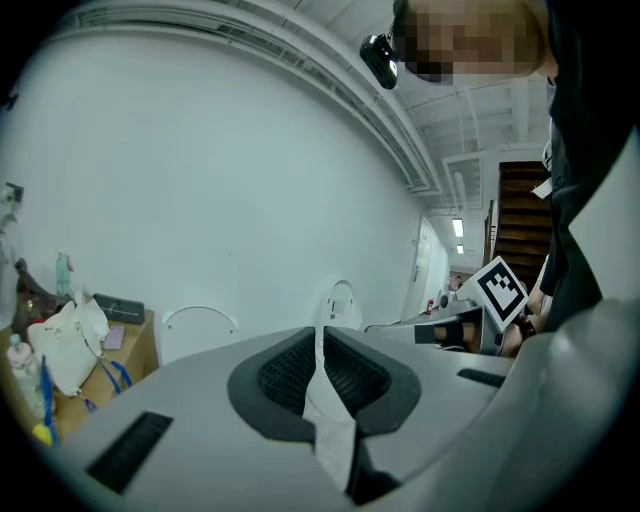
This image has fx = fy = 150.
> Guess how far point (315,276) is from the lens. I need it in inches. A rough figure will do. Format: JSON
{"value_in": 47}
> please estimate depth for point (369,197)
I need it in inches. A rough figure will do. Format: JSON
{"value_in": 61}
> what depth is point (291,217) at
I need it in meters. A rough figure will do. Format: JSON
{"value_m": 1.04}
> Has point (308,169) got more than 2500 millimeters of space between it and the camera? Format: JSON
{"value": false}
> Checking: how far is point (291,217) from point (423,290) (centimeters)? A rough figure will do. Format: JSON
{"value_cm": 323}
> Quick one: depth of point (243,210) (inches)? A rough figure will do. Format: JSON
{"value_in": 33}
